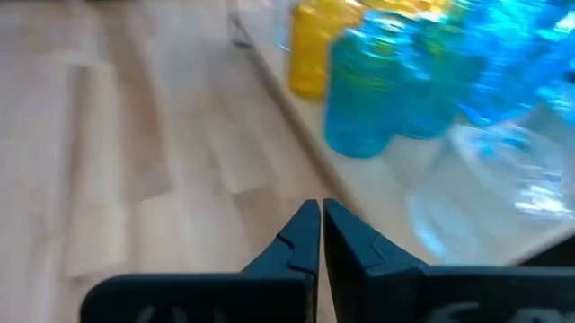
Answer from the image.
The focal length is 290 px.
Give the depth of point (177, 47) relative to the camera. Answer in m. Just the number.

0.387

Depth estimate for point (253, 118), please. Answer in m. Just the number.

0.313

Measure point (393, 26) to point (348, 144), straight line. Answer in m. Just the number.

0.083

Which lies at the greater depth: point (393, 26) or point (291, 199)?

point (291, 199)

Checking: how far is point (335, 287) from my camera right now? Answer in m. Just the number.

0.082

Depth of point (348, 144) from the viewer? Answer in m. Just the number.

0.217

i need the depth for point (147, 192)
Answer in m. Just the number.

0.243

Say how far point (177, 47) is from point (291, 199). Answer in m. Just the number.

0.276

